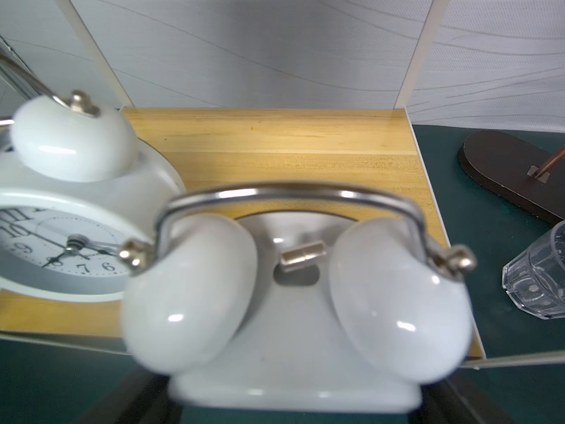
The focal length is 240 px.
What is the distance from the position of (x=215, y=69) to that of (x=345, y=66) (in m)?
0.232

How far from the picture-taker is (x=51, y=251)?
11.8cm

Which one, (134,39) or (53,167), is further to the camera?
(134,39)

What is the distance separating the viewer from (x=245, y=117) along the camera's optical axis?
0.235 meters

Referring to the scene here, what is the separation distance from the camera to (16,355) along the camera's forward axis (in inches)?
11.36

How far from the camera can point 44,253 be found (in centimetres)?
11.8

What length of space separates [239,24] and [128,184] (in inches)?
14.89

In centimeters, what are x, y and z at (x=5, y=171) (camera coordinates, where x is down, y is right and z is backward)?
(-1.3, -9.7, -8.5)

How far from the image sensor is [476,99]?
419 mm

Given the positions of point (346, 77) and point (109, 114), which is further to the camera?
point (346, 77)

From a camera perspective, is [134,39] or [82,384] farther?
[134,39]

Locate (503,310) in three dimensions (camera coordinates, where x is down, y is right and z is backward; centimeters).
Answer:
(11.3, 27.4, -29.0)

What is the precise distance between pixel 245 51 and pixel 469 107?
418 mm

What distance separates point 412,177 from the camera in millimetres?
189

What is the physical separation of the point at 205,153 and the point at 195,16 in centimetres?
29.2

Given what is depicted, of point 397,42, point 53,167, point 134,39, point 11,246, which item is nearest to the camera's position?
point 53,167

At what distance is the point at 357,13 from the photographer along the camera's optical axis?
34.4 centimetres

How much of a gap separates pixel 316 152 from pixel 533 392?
1.076 feet

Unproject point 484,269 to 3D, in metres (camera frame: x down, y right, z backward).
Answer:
(0.072, 0.273, -0.317)

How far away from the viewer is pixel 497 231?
0.344m

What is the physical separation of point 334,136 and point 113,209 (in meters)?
0.179

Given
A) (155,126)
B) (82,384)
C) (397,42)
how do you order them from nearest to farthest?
(155,126)
(82,384)
(397,42)

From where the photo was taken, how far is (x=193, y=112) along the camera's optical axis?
0.243 metres
